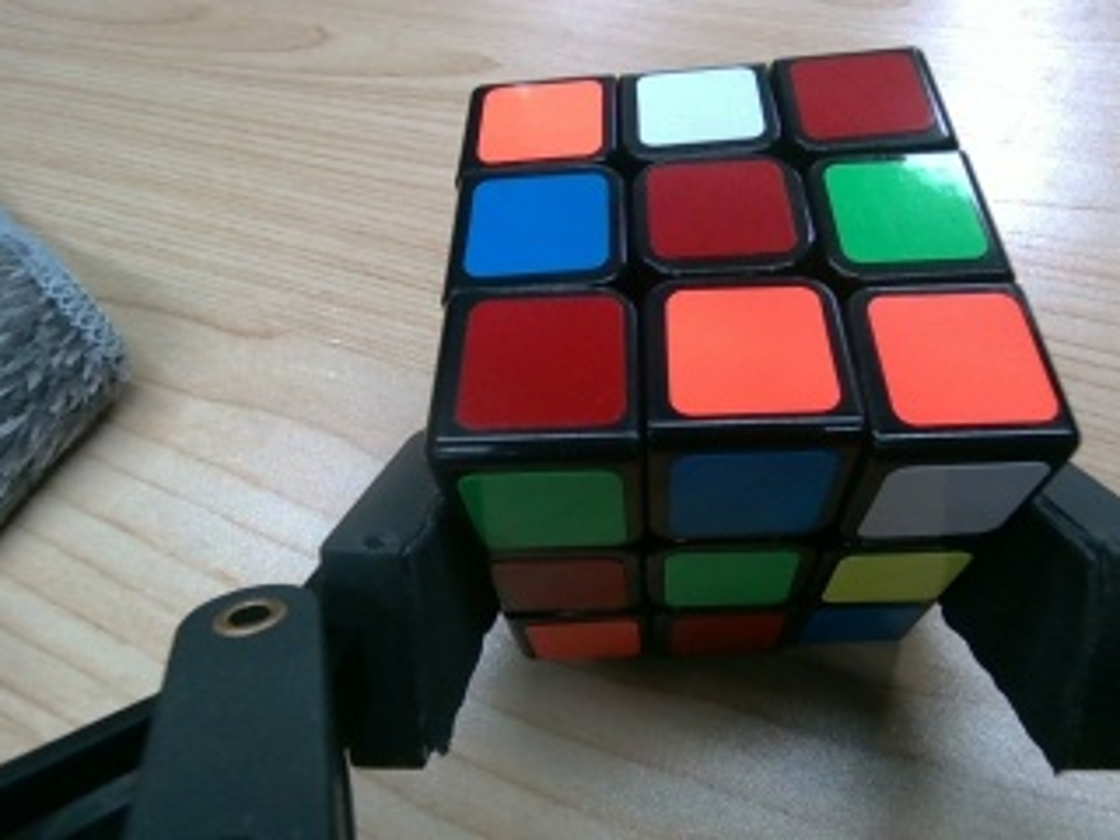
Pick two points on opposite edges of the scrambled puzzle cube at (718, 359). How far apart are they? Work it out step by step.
Physical size: about 5.1 cm
Opposite edges: (436, 385), (1036, 330)
Apparent size = sqrt((1036 - 436)^2 + (385 - 330)^2) = 603 px
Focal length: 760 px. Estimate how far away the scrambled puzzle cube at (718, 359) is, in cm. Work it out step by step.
Depth = focal length * physical size / apparent size = 760 * 5.1 / 603 = 6.4 cm
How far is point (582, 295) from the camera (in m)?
0.07
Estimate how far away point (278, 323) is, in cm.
14.9
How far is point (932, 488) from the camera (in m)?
0.07
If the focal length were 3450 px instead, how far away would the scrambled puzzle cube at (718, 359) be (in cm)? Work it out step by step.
Depth = focal length * physical size / apparent size = 3450 * 5.1 / 603 = 29.2 cm
